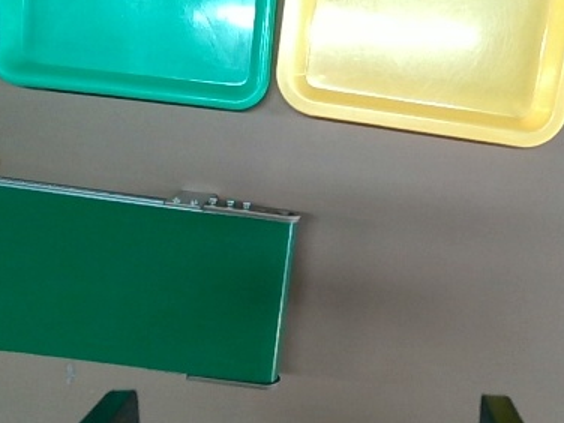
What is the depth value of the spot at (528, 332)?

I'd say 0.564 m.

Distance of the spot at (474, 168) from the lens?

I'd say 0.538 m.

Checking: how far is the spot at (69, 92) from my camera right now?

Looks like 0.567 m.

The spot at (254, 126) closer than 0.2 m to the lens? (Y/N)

N

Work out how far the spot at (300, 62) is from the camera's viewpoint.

It's about 0.527 m away.

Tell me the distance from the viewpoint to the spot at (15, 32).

Roughly 0.555 m.

